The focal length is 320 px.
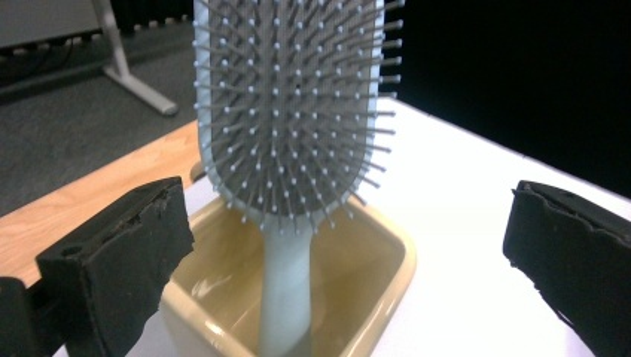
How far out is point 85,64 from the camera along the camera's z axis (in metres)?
1.569

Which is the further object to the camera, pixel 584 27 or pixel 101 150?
pixel 101 150

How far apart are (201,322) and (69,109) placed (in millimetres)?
1596

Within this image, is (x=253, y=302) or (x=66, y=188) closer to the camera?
(x=253, y=302)

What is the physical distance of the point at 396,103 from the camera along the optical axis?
460 millimetres

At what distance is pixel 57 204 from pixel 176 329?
241mm

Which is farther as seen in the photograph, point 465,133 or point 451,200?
point 465,133

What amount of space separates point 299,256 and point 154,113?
1444 millimetres

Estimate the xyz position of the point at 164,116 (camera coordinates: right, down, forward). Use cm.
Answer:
(-64.0, -26.3, 137.4)

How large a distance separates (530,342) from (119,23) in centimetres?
215.6

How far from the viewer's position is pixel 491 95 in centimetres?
47.8

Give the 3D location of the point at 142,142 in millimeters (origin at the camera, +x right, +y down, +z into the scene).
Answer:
(-667, -140, 1244)

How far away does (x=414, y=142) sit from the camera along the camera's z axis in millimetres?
393

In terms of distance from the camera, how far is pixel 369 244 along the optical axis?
156 mm

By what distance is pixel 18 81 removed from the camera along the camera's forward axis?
140.2 centimetres

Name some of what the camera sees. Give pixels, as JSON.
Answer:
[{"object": "cup", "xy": [380, 298]}, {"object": "brush", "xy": [290, 110]}]

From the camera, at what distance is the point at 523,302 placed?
0.829 ft

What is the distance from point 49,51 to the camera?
1.597m
